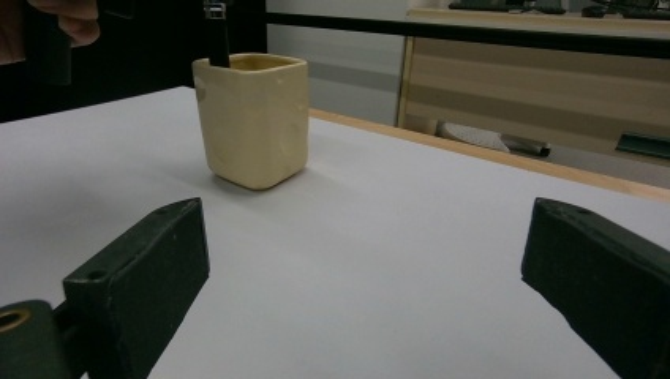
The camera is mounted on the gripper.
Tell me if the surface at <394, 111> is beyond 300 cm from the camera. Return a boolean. false
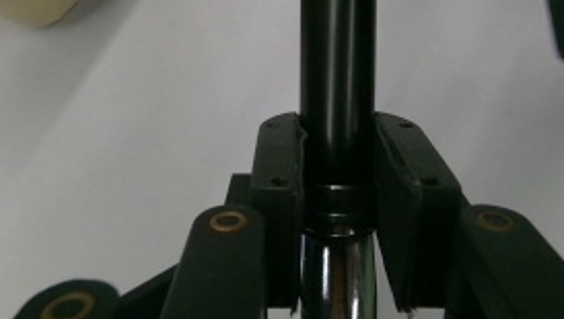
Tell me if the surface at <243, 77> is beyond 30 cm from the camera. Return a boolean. false
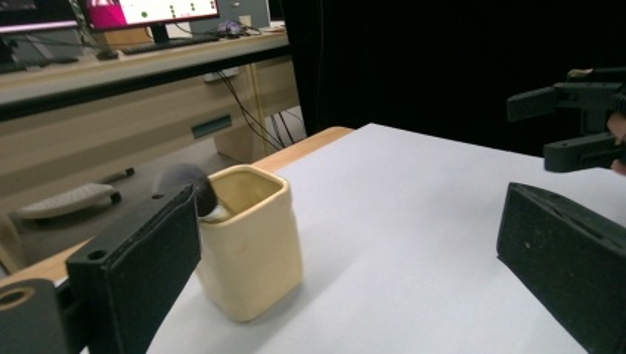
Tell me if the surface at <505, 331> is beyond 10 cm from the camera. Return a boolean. true
